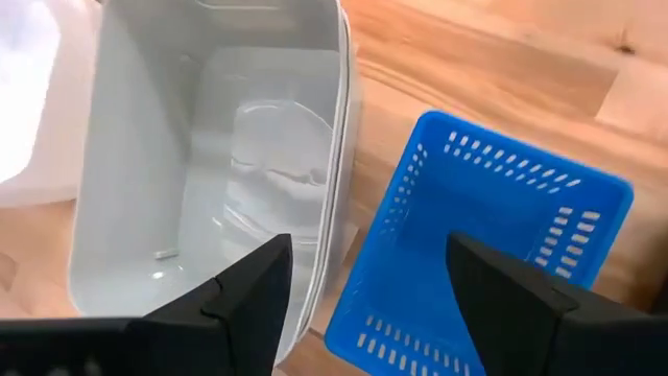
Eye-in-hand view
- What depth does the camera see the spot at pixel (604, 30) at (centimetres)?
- 22.6 cm
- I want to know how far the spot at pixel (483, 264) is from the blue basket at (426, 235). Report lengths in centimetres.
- 17.1 cm
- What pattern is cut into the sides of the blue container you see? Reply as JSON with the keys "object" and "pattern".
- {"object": "blue container", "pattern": "rows of small slots"}
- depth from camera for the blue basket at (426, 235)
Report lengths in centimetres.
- 25.0 cm
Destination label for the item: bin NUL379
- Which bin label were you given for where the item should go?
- NUL379
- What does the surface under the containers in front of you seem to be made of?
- Wood
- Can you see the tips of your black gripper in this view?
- Yes, both of them
